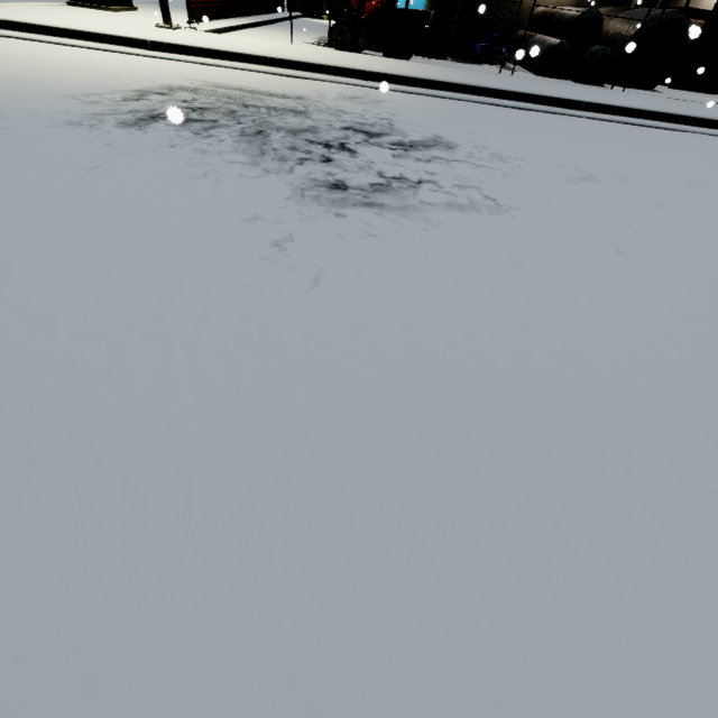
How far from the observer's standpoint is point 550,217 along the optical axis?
3.85 m

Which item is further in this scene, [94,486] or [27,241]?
[27,241]

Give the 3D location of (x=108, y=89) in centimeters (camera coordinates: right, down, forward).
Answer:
(-398, -429, 570)

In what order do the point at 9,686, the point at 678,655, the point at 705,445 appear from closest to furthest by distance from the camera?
1. the point at 9,686
2. the point at 678,655
3. the point at 705,445

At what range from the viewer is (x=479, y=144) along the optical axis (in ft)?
18.5

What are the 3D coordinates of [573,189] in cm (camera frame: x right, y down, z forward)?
(273, -216, 457)

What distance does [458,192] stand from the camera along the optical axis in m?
4.07

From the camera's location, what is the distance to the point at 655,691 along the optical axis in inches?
45.6

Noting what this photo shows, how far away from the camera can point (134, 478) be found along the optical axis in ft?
4.80

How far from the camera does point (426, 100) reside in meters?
7.75

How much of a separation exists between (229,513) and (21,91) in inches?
286

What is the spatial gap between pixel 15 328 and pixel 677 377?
387cm

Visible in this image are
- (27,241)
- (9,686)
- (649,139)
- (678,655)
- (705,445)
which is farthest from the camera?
(649,139)

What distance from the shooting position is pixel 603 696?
113 cm

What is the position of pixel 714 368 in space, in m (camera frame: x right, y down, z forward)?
(2.29, 0.06, 2.32)

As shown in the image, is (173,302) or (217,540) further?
(173,302)

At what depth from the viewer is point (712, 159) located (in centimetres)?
655

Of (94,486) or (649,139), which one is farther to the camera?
(649,139)

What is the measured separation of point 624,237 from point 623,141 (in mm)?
4889

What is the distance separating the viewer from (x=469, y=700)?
3.61 ft

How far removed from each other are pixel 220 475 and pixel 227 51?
10.2m

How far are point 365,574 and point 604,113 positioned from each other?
11157 millimetres

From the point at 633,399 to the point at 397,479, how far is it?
151 cm
